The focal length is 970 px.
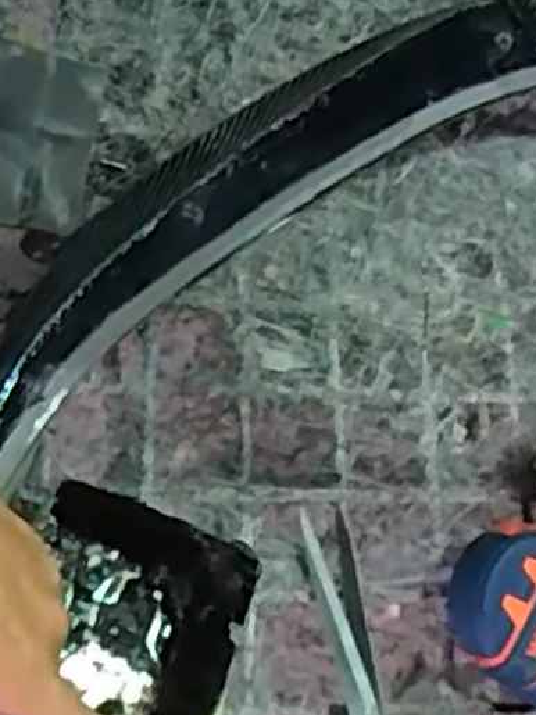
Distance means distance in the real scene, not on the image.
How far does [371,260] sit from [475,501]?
155 mm

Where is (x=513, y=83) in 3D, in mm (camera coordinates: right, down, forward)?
(141, -158, 545)

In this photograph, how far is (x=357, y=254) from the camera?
0.606 meters

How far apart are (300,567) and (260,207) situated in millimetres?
200

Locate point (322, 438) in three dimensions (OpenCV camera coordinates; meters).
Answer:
(0.032, 0.044, 0.578)

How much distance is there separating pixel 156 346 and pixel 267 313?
70 mm

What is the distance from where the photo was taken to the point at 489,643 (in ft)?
1.710

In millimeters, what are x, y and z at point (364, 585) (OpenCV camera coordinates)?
(53, 122, 561)

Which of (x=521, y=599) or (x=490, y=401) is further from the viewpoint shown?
(x=490, y=401)

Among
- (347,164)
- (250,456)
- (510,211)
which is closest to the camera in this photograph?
(347,164)

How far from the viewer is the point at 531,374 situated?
61.1cm

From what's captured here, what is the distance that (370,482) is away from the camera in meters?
0.576

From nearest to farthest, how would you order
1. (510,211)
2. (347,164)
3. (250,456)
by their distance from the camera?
(347,164) < (250,456) < (510,211)

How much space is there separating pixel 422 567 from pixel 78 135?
0.324 meters

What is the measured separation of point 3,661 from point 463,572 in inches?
10.39

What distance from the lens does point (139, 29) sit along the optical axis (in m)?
0.614

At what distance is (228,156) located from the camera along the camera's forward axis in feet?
1.704

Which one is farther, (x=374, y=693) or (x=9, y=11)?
(x=9, y=11)

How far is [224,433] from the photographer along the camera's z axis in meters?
0.567

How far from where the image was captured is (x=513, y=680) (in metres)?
0.524

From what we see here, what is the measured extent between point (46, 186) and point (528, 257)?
0.307m

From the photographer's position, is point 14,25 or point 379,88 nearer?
point 379,88

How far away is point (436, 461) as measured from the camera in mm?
589
